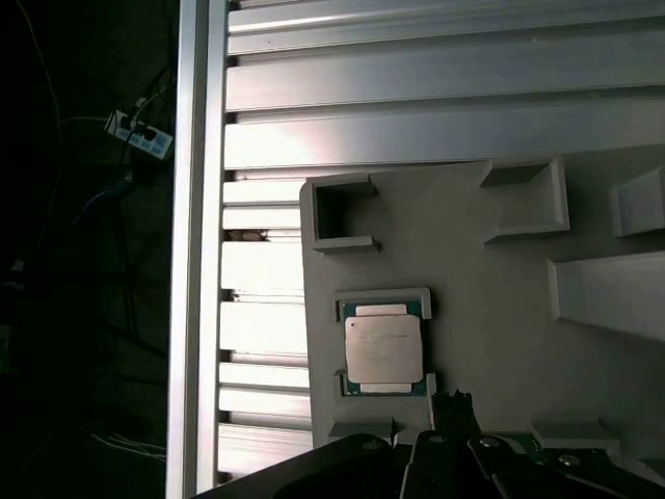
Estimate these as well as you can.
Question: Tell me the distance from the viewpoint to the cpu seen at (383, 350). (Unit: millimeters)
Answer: 230

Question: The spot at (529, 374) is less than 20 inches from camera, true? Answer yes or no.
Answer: yes

